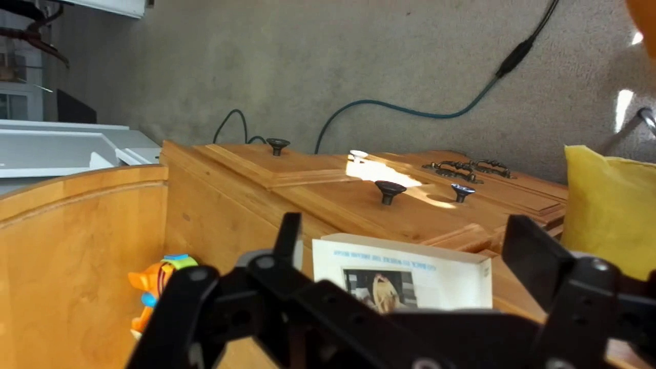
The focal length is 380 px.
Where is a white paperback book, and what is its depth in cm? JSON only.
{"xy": [397, 274], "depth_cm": 20.3}
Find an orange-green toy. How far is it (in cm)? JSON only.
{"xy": [149, 281], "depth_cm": 37.5}
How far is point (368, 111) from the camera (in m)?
1.201
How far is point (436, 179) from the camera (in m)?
0.579
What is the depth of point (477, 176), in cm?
66.6
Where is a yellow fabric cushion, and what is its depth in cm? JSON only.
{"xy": [609, 231], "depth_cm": 35.4}
